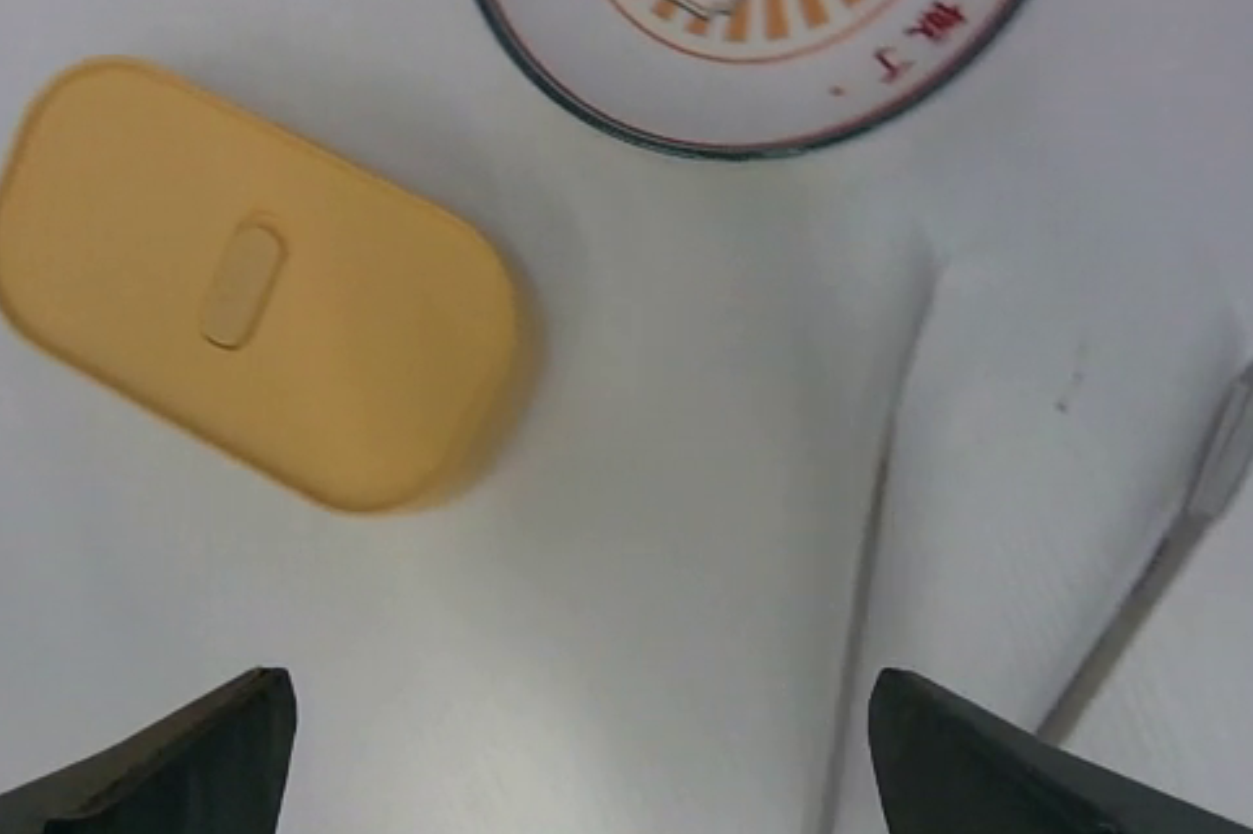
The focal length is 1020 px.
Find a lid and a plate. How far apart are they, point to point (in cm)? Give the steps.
Lid: at (248, 281), depth ~ 32.7 cm
Plate: at (721, 45), depth ~ 34.0 cm
Offset across the image ~ 17.5 cm
Depth offset = 34.0 - 32.7 = 1.3 cm
Distance = sqrt(offset across the image**2 + depth offset**2) = sqrt(17.5**2 + 1.3**2) = 17.5 cm
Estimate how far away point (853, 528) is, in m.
0.345
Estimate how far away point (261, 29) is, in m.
0.372
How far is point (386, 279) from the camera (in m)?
0.317
